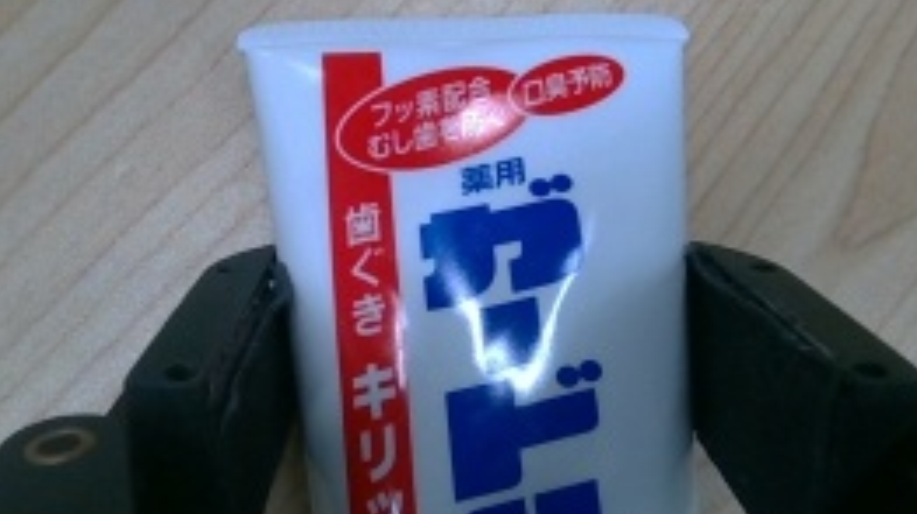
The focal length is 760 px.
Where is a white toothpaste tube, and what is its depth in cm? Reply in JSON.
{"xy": [484, 365], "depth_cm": 8.9}
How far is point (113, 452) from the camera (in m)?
0.063
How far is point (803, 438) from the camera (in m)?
0.071
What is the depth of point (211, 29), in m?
0.109
